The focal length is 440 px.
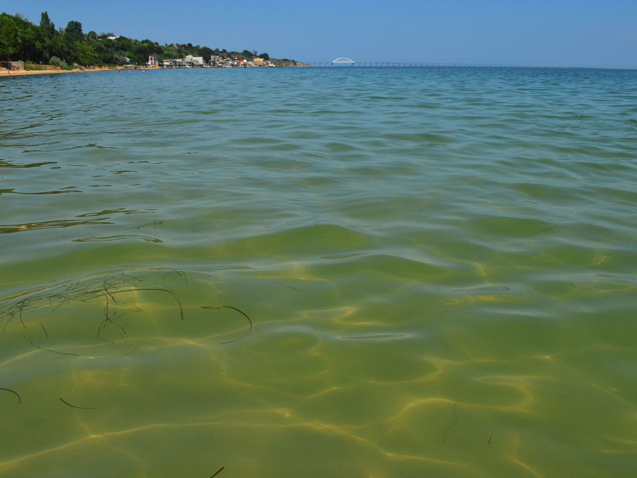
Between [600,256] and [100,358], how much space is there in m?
3.06

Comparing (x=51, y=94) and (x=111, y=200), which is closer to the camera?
(x=111, y=200)

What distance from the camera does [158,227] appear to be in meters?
3.35

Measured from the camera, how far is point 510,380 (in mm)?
1814

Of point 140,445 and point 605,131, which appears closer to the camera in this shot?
point 140,445

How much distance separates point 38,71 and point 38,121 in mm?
51137

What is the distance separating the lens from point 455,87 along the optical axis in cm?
1840

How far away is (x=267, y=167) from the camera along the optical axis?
532 centimetres

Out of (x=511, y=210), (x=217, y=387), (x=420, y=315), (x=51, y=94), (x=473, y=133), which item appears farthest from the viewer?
(x=51, y=94)

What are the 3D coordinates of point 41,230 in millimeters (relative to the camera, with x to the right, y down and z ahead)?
(-2029, -64, 3304)

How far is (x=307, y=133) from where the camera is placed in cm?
747

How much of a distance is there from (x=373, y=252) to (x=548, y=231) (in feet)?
4.80

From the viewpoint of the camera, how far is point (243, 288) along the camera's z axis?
8.12 feet

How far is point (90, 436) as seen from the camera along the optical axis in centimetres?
150

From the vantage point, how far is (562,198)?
4162mm

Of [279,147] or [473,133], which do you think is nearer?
[279,147]

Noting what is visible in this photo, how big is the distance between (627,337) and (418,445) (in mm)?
1344

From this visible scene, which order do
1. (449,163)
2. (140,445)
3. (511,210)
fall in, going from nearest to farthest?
(140,445) < (511,210) < (449,163)

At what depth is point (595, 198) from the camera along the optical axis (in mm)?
4205

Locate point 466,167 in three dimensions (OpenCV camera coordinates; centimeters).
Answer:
(176, -86, 528)

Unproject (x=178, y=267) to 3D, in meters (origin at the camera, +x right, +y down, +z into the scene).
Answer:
(-0.84, 0.17, 2.69)

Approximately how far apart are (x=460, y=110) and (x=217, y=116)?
221 inches

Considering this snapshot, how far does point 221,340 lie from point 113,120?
8.52 metres
